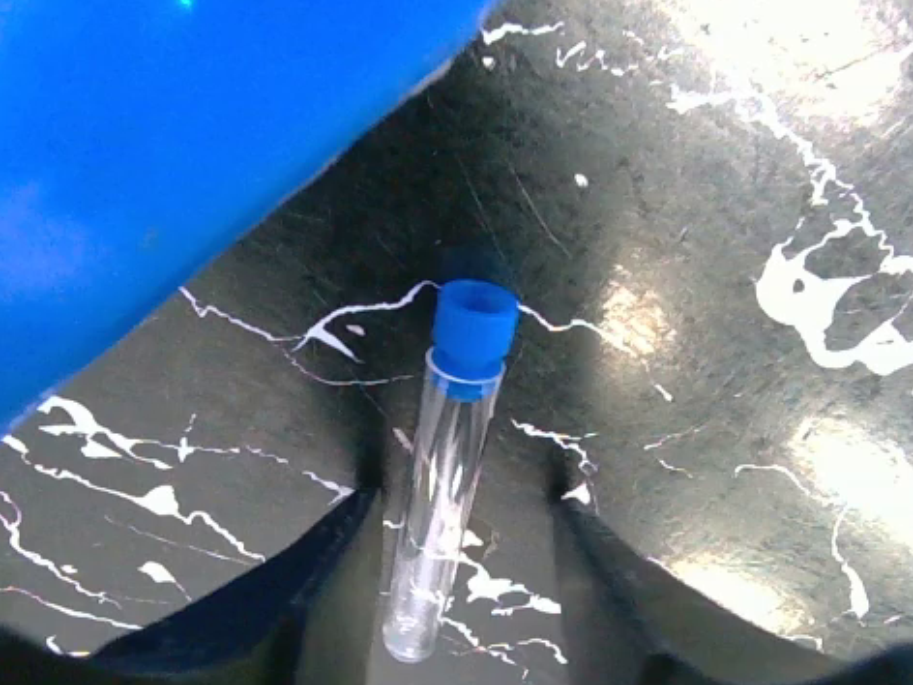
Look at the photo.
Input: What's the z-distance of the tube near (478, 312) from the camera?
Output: Around 111 mm.
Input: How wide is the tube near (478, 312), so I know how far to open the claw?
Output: Best guess: 12 mm.
